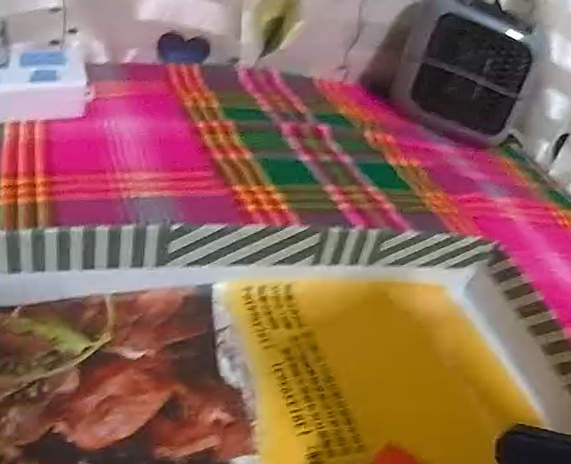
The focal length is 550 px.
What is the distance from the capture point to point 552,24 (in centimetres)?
50.1

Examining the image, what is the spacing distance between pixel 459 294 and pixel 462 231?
0.082m

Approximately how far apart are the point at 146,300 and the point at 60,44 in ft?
0.974

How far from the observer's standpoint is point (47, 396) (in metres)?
0.171

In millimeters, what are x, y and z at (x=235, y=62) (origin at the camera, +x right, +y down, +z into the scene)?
(-43, -155, 480)

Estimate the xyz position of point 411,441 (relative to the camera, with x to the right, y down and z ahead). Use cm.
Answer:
(5.0, 8.0, 19.8)

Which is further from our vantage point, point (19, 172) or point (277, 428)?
point (19, 172)

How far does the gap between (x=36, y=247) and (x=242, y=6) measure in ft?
1.049

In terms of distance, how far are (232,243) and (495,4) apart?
41.4 centimetres

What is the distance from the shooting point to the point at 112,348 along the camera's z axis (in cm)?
19.6

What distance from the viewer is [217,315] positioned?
0.738ft

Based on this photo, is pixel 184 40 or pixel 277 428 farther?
pixel 184 40

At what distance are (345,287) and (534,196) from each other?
0.906ft

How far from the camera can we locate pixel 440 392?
0.738 ft

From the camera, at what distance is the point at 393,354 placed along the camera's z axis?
235 millimetres

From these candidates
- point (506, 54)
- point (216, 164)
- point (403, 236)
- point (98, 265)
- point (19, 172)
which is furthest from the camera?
point (506, 54)

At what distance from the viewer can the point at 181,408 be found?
18.2 centimetres

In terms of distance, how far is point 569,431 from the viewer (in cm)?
22.1

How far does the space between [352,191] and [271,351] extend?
165mm

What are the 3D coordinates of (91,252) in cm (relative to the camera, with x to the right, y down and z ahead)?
(-7.7, 0.6, 20.8)

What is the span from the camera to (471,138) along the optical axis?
48.5cm

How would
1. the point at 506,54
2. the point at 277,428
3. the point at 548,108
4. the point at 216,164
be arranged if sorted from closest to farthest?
the point at 277,428, the point at 216,164, the point at 506,54, the point at 548,108
